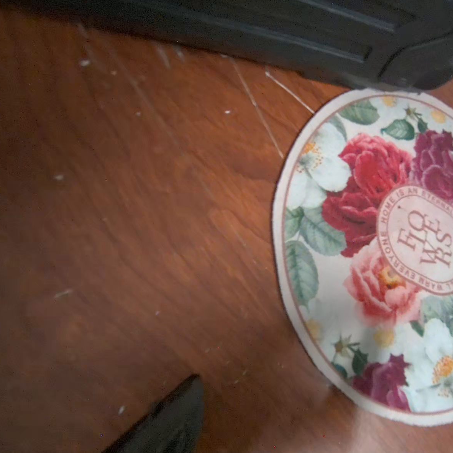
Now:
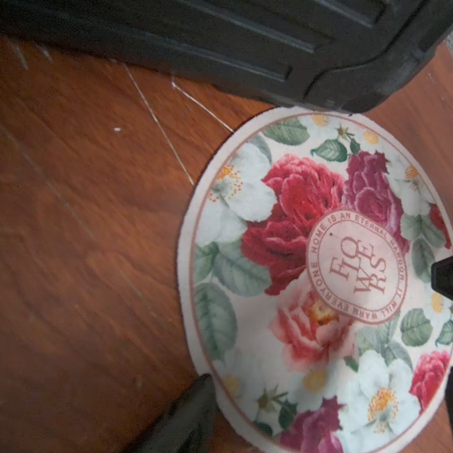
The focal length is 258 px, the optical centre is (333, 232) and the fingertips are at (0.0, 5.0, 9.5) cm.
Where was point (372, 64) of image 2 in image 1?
[449, 38]
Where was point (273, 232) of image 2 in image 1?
[347, 202]
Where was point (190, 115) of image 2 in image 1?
[280, 100]
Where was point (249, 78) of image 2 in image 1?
[331, 62]
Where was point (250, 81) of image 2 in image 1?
[331, 65]
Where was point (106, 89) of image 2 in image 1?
[219, 79]
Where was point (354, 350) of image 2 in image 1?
[420, 316]
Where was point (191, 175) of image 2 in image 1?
[281, 150]
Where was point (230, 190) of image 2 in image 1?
[313, 163]
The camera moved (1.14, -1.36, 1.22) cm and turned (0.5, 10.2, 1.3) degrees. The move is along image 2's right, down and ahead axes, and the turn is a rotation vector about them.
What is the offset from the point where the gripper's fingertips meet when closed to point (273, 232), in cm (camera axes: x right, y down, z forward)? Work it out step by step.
In image 1: (347, 202)
Lens distortion: small, but non-square pixels can throw off triangulation
Estimated depth ≈ 12.4 cm
Right of the camera = (x − centre x) × depth / focal length = (273 − 333) × 12.4 / 258 = -2.9 cm
Down from the camera = (y − centre y) × depth / focal length = (232 − 232) × 12.4 / 258 = 0.0 cm
Offset = (right, down, depth) − fingertips = (-2.9, 0.0, 12.4) − (0.0, 5.0, 9.5) = (-2.9, -5.0, 2.9) cm
Between the fingers? no
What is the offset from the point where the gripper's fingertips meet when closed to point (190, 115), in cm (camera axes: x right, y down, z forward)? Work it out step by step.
In image 1: (280, 100)
Lens distortion: small
Without the rotation = (280, 100) rotated by (-0.5, -10.2, -1.3) degrees = (227, 97)
Shift in x = 227 − 190 = 37 px
Pixels from centre = 227 − 333 = -106 px
Depth = (focal length × move right − pixels from centre × move ahead) / shift = (258 × 1.14 − (-106) × 1.22) / 37 = (294.12 − (-129.32)) / 37 = 423.44 / 37 = 11.4 cm
Right of the camera ≈ -6.3 cm
Down from the camera ≈ -4.8 cm
Offset = (right, down, depth) − fingertips = (-6.3, -4.8, 11.4) − (0.0, 5.0, 9.5) = (-6.3, -9.8, 1.9) cm
Between the fingers? no
